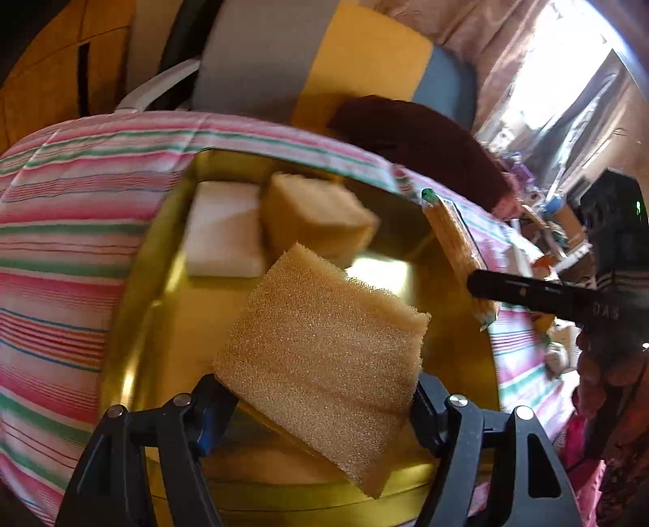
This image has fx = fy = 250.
[INFO] depth to the dark brown cloth @ (425,142): 614 millimeters
[INFO] estimated depth of the white sponge @ (224,235): 176 millimeters
[INFO] farther-by the yellow sponge @ (316,214) vs the tan sponge @ (324,345): 72 millimeters
[INFO] the gold tray @ (134,323) depth value: 121 millimeters
[INFO] the spot at pixel (238,382) depth: 75 millimeters
[INFO] the spot at pixel (507,144) depth from viewpoint: 953 millimeters
[INFO] deeper object, the spot at pixel (368,200) vs the spot at pixel (392,123): the spot at pixel (392,123)
[INFO] depth reading for the spot at pixel (452,181): 619 millimeters
